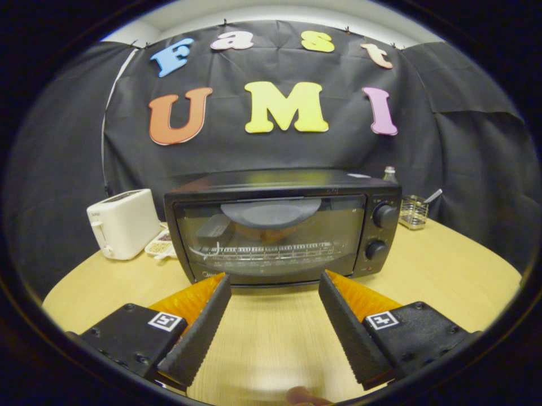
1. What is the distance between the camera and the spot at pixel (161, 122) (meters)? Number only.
0.654
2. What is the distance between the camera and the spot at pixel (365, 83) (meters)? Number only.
0.681
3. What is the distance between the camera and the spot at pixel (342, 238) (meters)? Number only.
0.196
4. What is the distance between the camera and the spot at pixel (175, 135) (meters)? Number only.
0.675
